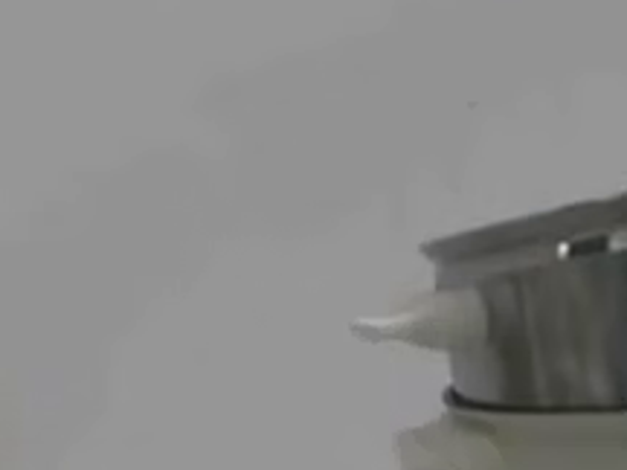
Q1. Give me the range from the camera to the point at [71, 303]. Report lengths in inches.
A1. ~29.5 inches

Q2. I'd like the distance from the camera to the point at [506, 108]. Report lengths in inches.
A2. ~30.1 inches

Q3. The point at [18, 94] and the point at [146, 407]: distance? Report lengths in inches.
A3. ~10.7 inches

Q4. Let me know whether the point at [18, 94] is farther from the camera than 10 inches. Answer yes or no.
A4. yes

